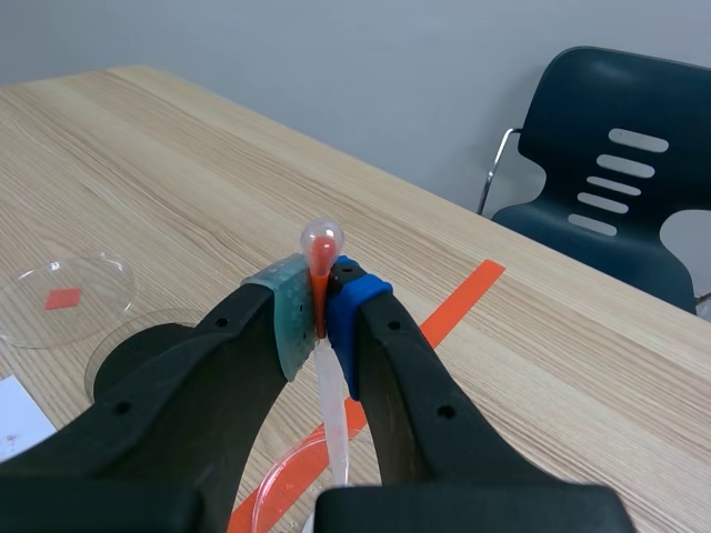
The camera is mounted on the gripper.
(1) Which one is more distant from the lens: point (247, 323) or the orange-red bulb at (320, 250)?
Solution: The orange-red bulb at (320, 250) is further.
(2) Which is more close to camera, point (57, 41) or point (204, 454)?
Solution: Point (204, 454) is nearer the lens.
(3) how much further is point (682, 93) than point (251, 418) from the cam
Solution: 25.1 inches.
(4) camera to point (294, 141) distance pls
Solution: The depth is 22.2 inches.
(5) If I'm looking through this camera, how far away is point (649, 275)?
Solution: I'd say 32.6 inches.
(6) The orange-red bulb at (320, 250) to point (251, 418), how far?
Solution: Estimated: 1.7 inches.
